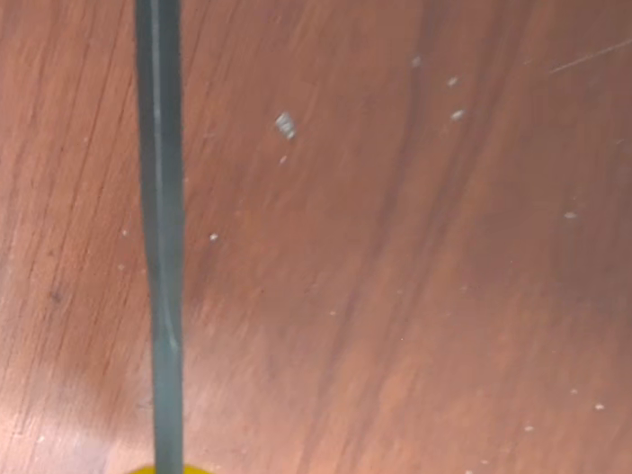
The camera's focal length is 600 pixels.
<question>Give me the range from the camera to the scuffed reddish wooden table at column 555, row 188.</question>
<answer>19 cm.</answer>
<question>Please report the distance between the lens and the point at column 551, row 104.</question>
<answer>19 cm.</answer>
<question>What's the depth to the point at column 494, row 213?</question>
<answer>19 cm.</answer>
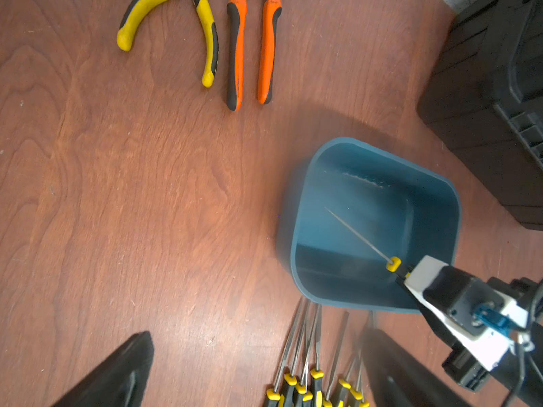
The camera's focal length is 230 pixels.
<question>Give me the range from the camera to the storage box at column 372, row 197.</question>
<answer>34 cm.</answer>
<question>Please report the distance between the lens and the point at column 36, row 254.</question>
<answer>20 cm.</answer>
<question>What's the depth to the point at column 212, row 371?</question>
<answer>26 cm.</answer>
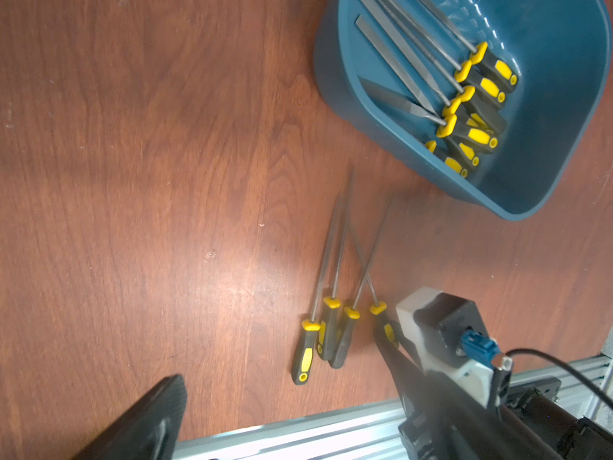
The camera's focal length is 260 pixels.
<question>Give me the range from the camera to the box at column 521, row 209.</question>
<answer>24 cm.</answer>
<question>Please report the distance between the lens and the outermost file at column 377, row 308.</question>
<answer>27 cm.</answer>
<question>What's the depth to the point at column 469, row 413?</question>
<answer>7 cm.</answer>
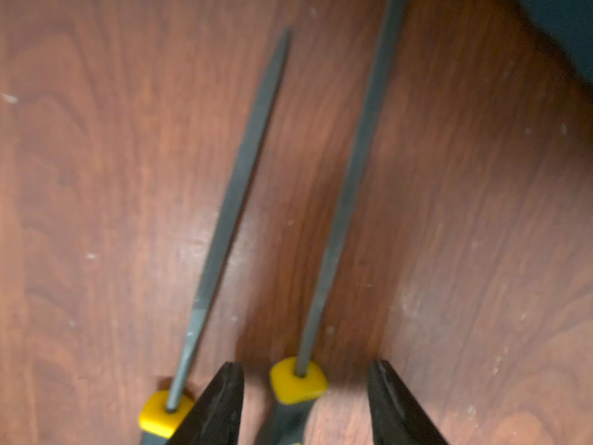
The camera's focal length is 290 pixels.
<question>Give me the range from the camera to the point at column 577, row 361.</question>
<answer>9 cm.</answer>
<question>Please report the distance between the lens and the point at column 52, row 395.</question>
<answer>11 cm.</answer>
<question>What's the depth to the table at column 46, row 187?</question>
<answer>9 cm.</answer>
